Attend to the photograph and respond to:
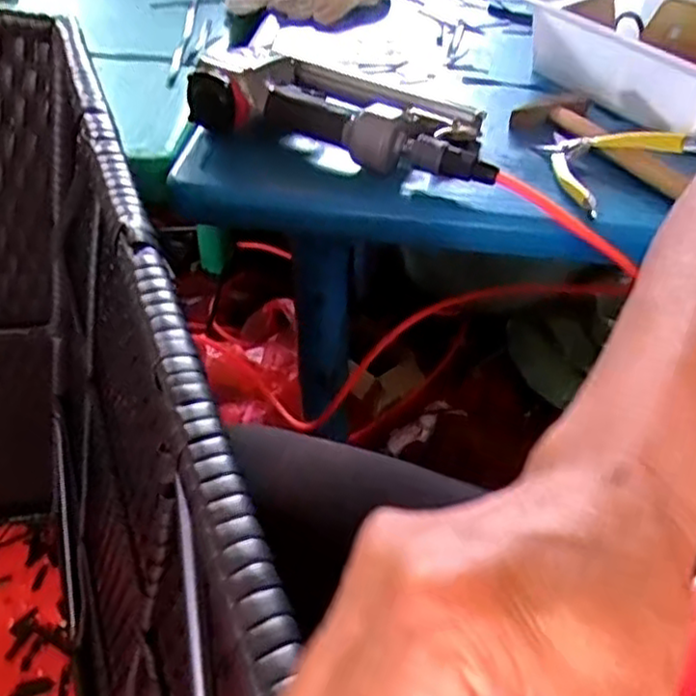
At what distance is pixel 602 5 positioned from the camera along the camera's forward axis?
2.918ft

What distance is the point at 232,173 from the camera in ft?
2.114

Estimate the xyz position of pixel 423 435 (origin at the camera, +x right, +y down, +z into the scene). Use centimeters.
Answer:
(11.4, 13.1, 108.0)

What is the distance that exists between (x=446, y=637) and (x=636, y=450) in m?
0.077

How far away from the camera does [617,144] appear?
66.8cm

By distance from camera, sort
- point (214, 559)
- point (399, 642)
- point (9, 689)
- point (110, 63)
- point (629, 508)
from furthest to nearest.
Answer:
point (110, 63)
point (9, 689)
point (214, 559)
point (629, 508)
point (399, 642)

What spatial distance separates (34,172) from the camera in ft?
2.171

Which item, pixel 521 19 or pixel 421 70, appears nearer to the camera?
pixel 421 70

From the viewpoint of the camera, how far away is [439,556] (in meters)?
0.151

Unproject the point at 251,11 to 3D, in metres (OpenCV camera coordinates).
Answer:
(-0.136, -0.472, 1.006)

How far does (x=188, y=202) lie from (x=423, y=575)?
56.1 centimetres

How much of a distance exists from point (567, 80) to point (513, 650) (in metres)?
0.804

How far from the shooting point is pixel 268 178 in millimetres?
649

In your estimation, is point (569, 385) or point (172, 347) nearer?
point (172, 347)

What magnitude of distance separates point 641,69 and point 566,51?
0.378 feet

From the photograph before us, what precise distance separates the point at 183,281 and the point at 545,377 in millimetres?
705

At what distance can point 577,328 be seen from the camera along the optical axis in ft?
3.739

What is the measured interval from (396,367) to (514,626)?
968mm

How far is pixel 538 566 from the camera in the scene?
5.92 inches

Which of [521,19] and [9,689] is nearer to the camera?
[9,689]

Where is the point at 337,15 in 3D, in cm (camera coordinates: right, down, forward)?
(-1.4, -46.7, 100.9)

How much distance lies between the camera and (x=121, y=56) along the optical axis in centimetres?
90.1

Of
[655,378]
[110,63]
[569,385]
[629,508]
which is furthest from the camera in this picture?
[569,385]
